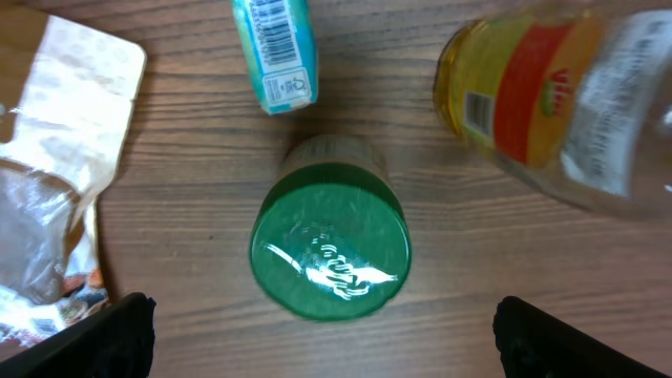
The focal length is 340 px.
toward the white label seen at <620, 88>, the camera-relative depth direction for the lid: closer
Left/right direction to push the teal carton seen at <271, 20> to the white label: right.
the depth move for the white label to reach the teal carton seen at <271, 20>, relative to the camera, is farther
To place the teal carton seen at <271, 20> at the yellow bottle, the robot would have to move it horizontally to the right in the image.
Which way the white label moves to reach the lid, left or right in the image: left.
